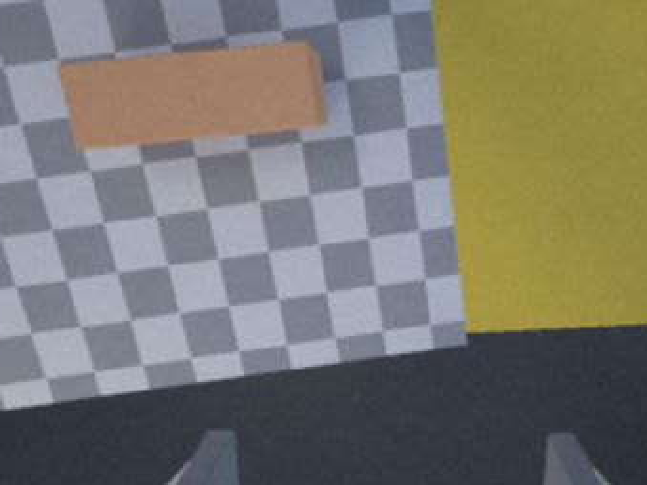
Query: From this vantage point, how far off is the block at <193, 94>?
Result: 34.3 cm
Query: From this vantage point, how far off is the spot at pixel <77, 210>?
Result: 45.6 cm
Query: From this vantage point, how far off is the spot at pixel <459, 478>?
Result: 149.0 cm
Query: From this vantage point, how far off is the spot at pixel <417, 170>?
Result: 41.9 cm
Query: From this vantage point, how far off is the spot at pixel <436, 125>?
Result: 41.0 cm
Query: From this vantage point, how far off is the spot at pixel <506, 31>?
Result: 38.9 cm
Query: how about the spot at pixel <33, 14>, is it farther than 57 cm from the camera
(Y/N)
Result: N
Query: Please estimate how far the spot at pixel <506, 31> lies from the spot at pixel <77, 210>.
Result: 37.2 cm
